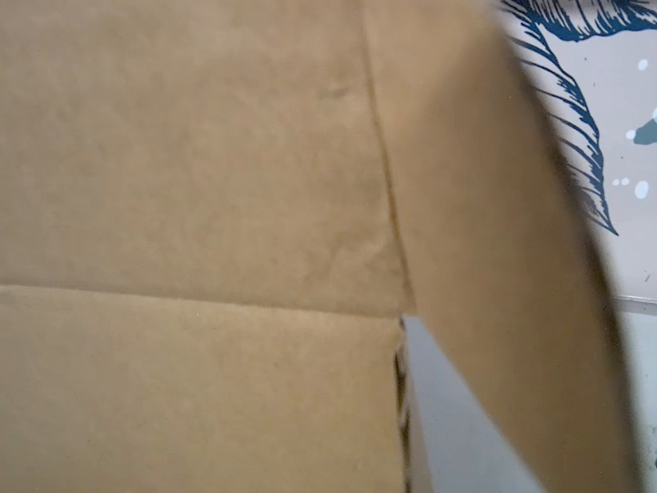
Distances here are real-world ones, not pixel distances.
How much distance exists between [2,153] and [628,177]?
39.6 cm

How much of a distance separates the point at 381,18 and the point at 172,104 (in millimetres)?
36

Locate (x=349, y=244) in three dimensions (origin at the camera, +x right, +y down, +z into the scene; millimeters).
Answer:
(4, 0, 68)

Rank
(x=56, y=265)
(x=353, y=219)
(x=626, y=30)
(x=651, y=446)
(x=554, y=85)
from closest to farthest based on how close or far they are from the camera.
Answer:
1. (x=353, y=219)
2. (x=56, y=265)
3. (x=651, y=446)
4. (x=626, y=30)
5. (x=554, y=85)

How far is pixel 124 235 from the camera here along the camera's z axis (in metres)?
0.093

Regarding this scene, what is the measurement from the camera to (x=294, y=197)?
7.0cm

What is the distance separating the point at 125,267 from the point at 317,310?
44mm

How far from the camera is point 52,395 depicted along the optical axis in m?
0.150

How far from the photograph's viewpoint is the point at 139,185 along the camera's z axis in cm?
8.4

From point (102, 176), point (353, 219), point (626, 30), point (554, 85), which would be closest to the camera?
point (353, 219)

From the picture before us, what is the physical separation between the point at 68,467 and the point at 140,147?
5.87 inches

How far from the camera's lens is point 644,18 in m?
0.278

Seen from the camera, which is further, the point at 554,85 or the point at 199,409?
the point at 554,85

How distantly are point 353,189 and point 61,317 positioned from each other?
0.303ft

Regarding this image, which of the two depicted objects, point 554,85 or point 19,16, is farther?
point 554,85

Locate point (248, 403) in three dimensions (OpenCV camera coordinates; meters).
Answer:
(-0.017, 0.034, 0.103)

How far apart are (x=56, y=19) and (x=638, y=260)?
432mm

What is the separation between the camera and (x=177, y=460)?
13.6 cm

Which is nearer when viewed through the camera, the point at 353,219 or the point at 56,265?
the point at 353,219

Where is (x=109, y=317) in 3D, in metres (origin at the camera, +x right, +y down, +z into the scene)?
(-0.049, 0.016, 0.112)

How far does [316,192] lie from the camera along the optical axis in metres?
0.067

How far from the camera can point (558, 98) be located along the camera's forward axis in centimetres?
33.1

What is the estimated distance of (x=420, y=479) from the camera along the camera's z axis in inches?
2.82
